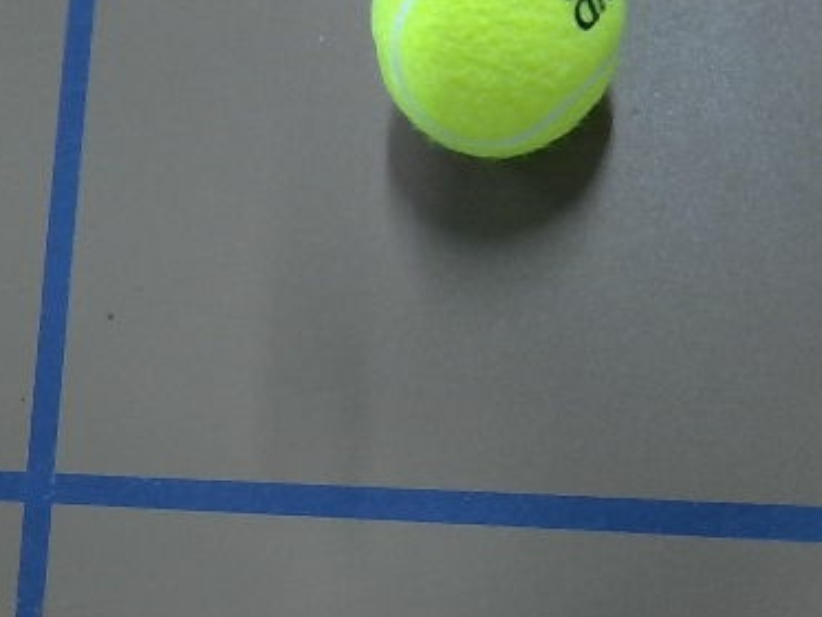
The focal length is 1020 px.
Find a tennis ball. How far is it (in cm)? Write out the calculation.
Location: (499, 18)
Opposite edges: (375, 41), (620, 41)
Span in pixels = 620 - 375 = 245 px
Physical span ≈ 6.4 cm
Distance = focal length × physical span / span in pixels = 1020 × 6.4 / 245 = 26.6 cm
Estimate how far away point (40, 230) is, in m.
0.341
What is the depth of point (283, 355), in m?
0.319
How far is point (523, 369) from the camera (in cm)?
30.3
